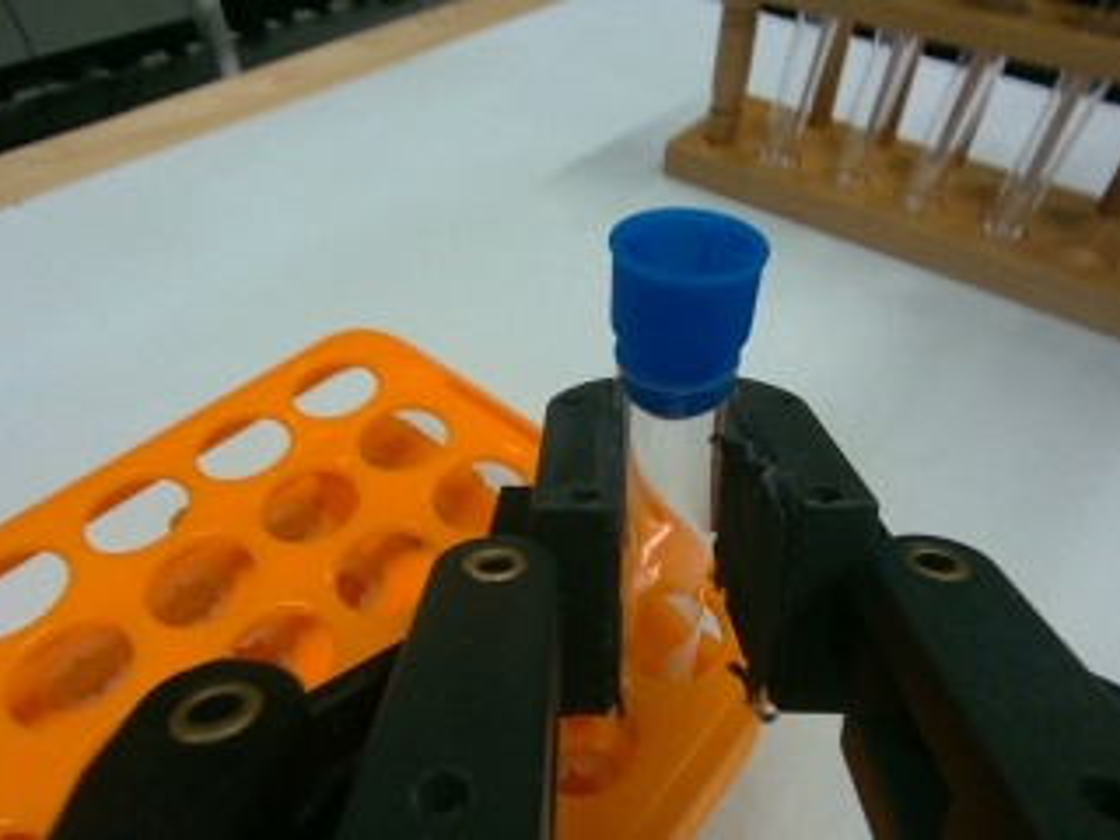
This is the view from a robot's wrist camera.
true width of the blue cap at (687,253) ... 1.4cm
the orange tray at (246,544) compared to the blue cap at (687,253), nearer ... The blue cap
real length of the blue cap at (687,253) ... 2.2cm
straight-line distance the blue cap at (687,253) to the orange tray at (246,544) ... 10.0cm
